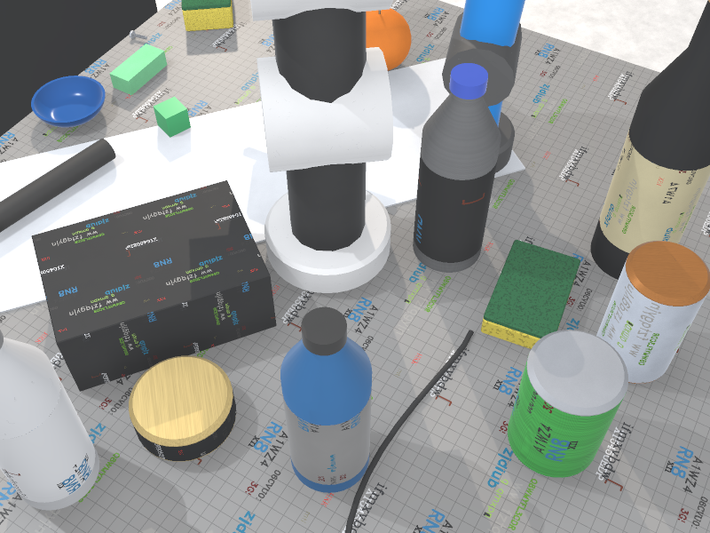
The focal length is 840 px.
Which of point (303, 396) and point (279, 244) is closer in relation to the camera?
point (303, 396)

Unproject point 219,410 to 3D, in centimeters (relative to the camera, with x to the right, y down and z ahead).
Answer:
(-10.9, 11.6, 67.7)

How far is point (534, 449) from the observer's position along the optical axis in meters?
0.655

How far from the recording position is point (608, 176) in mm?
897

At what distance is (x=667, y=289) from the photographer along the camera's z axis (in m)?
0.646

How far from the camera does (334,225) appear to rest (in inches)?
29.69

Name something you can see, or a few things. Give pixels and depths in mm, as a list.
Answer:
- can [566,402]: 597 mm
- sponge [530,294]: 763 mm
- bottle [327,403]: 568 mm

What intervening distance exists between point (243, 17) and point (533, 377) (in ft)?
2.209

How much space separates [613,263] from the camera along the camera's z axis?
797 mm

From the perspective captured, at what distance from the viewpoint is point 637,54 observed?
2451 mm

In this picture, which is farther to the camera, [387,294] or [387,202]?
[387,202]

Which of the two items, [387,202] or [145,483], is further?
[387,202]

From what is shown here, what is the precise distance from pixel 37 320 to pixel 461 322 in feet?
1.289

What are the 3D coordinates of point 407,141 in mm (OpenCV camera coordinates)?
(58, -138, 927)

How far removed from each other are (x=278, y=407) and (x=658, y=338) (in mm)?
319

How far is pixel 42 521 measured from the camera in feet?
2.150

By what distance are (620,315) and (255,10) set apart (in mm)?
374

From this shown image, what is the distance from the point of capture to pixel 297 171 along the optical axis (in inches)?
28.03
